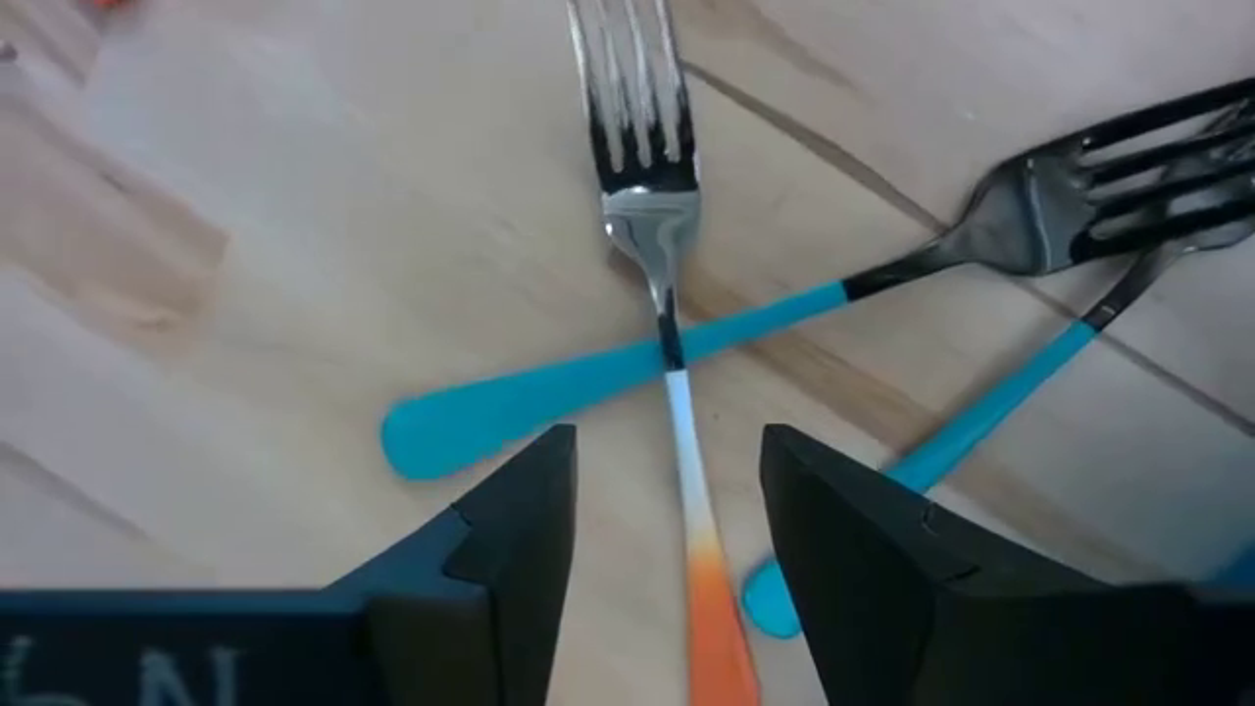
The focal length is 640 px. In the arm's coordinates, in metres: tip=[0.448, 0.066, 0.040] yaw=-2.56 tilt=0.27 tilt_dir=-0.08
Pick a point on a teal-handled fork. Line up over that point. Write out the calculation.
Teal-handled fork: at (569, 393)
Spot straight below the gripper: (707, 399)
Offset right in the picture ≈ -0.032 m
Offset up in the picture ≈ 0.001 m
Picture right, in the arm's axes = (cos(yaw), sin(yaw)) = (cos(-2.56), sin(-2.56)) = (-0.836, -0.549)
Picture up, in the arm's axes = (-sin(yaw), cos(yaw)) = (0.549, -0.836)
Move = offset right * picture right + offset up * picture up = -0.032 * (-0.836, -0.549) + 0.001 * (0.549, -0.836) = (0.027, 0.017) m
Target = tip + move = (0.448, 0.066) + (0.027, 0.017) = (0.475, 0.083) m
Length of the move = sqrt(0.027^2 + 0.017^2) = 0.032 m
Lined up already (within 0.02 m)? 0.032 >= 0.02, so no
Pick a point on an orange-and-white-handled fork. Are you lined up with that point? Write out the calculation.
Orange-and-white-handled fork: at (693, 481)
Spot straight below the gripper: (707, 399)
Offset right in the picture ≈ -0.002 m
Offset up in the picture ≈ -0.020 m
Picture right, in the arm's axes = (cos(yaw), sin(yaw)) = (cos(-2.56), sin(-2.56)) = (-0.836, -0.549)
Picture up, in the arm's axes = (-sin(yaw), cos(yaw)) = (0.549, -0.836)
Move = offset right * picture right + offset up * picture up = -0.002 * (-0.836, -0.549) + (-0.020) * (0.549, -0.836) = (-0.009, 0.018) m
Target = tip + move = (0.448, 0.066) + (-0.009, 0.018) = (0.439, 0.084) m
Length of the move = sqrt((-0.009)^2 + 0.018^2) = 0.02012 m
Lined up (within 0.02 m)? 0.02012 >= 0.02, so no
